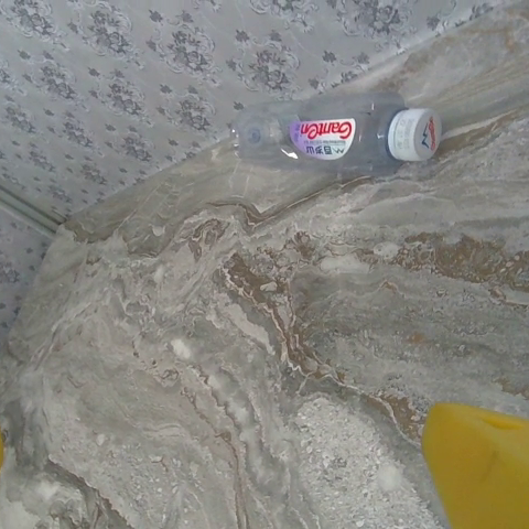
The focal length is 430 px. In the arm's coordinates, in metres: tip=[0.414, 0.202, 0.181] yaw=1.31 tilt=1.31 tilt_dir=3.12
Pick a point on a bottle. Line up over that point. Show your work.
Bottle: pixel (358, 132)
Spot straight below the gripper: below the picture
Error right in the picture ≈ 0.041 m
Error up in the picture ≈ 0.216 m
Picture right, in the arm's axes = (cos(yaw), sin(yaw)) = (cos(1.31), sin(1.31)) = (0.258, 0.966)
Picture up, in the arm's axes = (-sin(yaw), cos(yaw)) = (-0.966, 0.258)
Move = error right * picture right + error up * picture up = 0.041 * (0.258, 0.966) + 0.216 * (-0.966, 0.258) = (-0.198, 0.095) m
New position = tip + move = (0.414, 0.202) + (-0.198, 0.095) = (0.216, 0.297) m
Length of the move = sqrt((-0.198)^2 + 0.095^2) = 0.220 m
Already lined up (within 0.02 m)? 0.220 >= 0.02, so no
